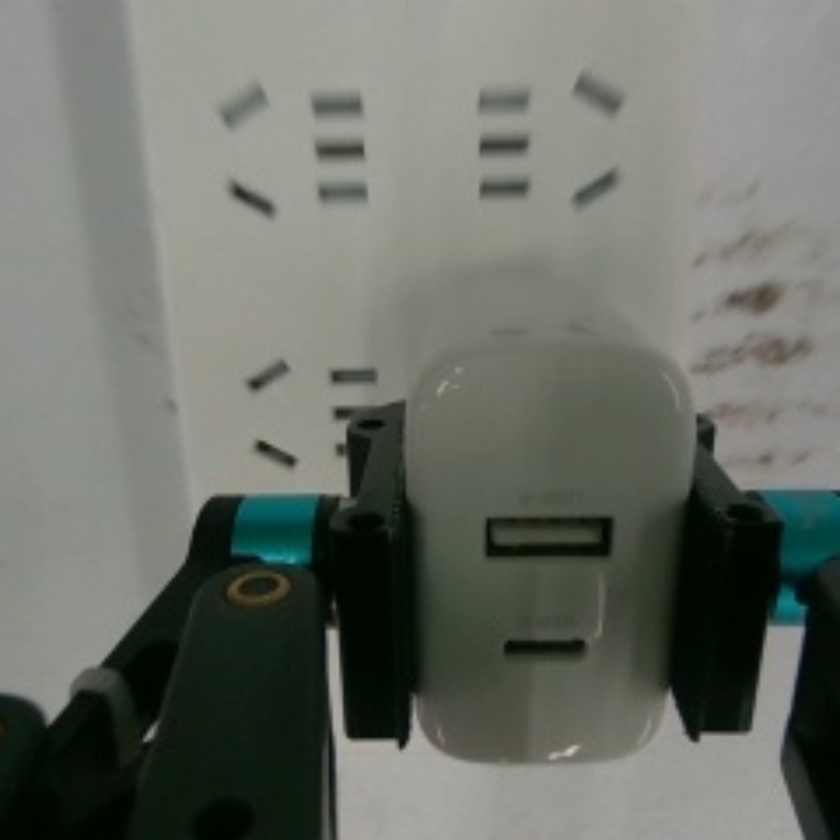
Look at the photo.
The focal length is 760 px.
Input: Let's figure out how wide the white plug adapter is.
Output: My estimate is 0.030 m.
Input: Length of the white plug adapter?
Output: Probably 0.071 m.
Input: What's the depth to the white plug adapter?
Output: Roughly 0.084 m.
